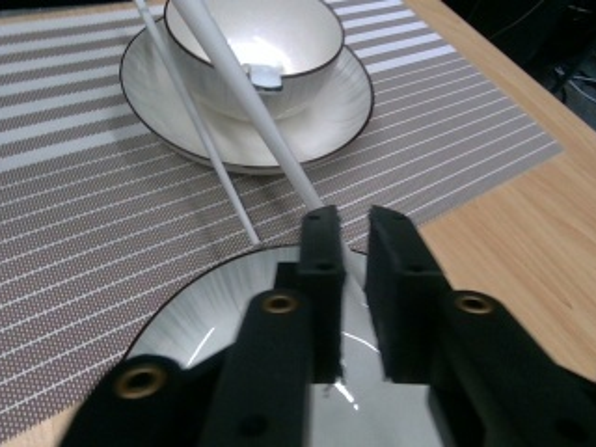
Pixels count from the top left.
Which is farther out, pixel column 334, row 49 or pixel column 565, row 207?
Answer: pixel column 565, row 207
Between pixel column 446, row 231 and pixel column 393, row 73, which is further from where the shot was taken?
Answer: pixel column 393, row 73
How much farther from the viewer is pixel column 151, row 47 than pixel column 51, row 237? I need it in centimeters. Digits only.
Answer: 6.4
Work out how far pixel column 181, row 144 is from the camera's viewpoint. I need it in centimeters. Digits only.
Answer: 26.4
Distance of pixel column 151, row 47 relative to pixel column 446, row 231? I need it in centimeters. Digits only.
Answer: 25.2
